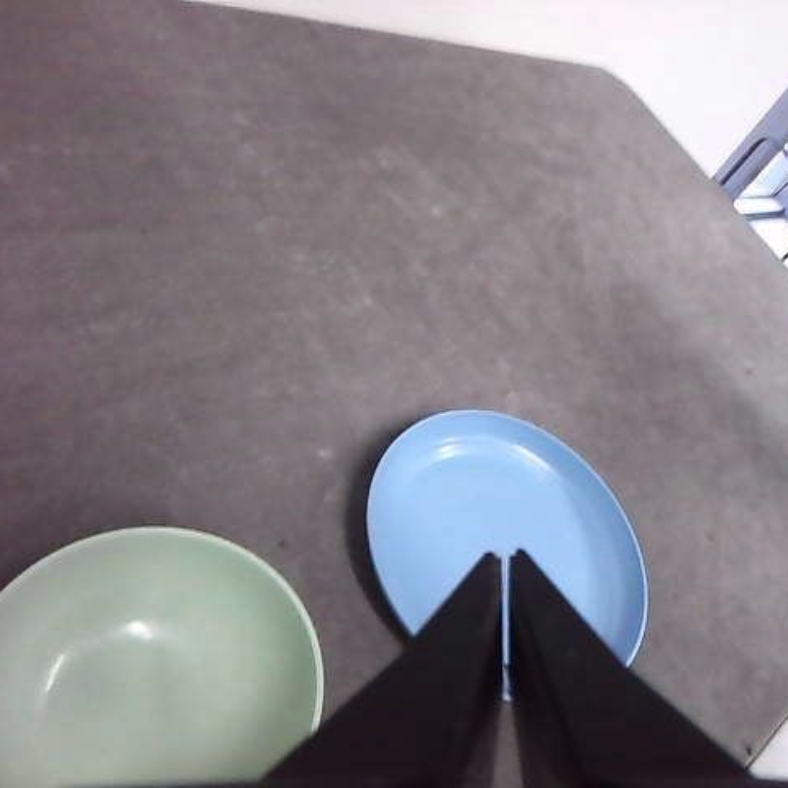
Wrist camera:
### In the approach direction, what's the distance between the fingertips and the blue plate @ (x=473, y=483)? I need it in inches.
About 13.8 in along the axis.

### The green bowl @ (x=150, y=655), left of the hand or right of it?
Left, judging by the image.

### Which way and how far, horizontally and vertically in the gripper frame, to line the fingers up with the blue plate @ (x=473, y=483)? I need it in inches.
Move the gripper 0.9 in to the left and 6.5 in down.

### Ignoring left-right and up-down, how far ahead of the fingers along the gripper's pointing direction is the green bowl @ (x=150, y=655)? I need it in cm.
Roughly 18.2 cm ahead of the tips.

